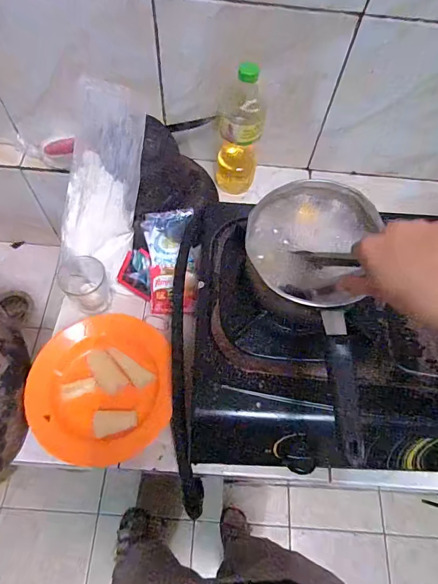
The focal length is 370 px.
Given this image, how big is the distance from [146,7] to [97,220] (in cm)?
31.1

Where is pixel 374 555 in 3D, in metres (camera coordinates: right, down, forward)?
(0.465, 0.789, 1.124)

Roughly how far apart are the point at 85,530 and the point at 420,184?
4.184 ft

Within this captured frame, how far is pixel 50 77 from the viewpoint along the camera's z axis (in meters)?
0.633

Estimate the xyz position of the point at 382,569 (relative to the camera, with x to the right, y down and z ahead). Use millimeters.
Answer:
(482, 819, 1107)

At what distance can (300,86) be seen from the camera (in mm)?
637

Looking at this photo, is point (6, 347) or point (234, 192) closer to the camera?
point (6, 347)

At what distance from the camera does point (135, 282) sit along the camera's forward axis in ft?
2.066

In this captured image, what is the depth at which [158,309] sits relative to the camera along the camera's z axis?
61.9 centimetres

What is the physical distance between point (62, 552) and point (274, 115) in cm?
126.6

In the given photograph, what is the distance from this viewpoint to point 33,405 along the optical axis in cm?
51.9

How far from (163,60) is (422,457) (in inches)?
27.36

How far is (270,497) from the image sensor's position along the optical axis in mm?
1162

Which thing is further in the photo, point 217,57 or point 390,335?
point 217,57

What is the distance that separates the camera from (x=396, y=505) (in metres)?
1.177

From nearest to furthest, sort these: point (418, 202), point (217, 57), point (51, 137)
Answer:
point (217, 57)
point (51, 137)
point (418, 202)

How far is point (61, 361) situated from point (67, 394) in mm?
50

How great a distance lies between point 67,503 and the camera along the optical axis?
3.697ft

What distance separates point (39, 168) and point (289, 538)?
1.200 m

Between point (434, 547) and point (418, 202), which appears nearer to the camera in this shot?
point (418, 202)

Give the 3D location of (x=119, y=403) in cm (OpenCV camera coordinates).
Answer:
(-14.7, 16.3, 55.1)

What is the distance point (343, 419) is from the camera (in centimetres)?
50.0

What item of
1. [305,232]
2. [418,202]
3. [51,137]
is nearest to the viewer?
[305,232]
